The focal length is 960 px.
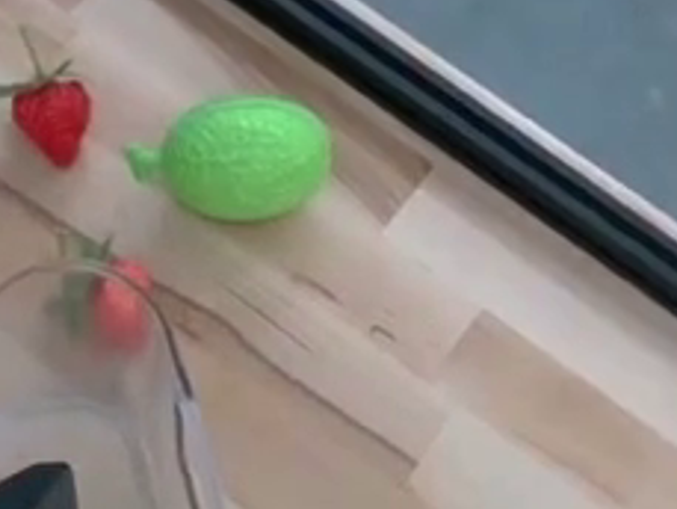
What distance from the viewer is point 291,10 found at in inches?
17.56

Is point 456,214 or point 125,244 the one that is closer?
point 125,244

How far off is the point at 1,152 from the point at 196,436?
14.7 cm

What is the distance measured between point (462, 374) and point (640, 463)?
85 mm

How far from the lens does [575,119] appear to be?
1540mm

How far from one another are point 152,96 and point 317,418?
0.528ft

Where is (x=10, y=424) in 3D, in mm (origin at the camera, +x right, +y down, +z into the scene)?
(-126, 65, 366)

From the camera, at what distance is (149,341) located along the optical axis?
38.9 centimetres

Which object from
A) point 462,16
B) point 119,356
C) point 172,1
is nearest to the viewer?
point 119,356

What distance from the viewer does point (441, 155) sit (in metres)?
0.447

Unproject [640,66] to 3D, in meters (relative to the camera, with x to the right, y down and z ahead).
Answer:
(0.492, -0.304, 1.605)

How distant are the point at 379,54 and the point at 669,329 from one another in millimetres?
179

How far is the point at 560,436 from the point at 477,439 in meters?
0.036

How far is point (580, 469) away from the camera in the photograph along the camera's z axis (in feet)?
1.306

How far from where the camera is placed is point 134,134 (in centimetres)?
42.5

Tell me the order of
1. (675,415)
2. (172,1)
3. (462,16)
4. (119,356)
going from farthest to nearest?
(462,16), (172,1), (675,415), (119,356)

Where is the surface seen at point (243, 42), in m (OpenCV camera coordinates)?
(-0.043, -0.096, 0.454)

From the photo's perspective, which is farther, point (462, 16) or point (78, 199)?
point (462, 16)

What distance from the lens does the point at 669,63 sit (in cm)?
161.9

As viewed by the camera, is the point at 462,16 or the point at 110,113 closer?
the point at 110,113

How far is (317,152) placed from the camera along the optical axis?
39.7cm

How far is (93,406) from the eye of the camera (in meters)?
0.374

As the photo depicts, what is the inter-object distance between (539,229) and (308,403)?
0.136m
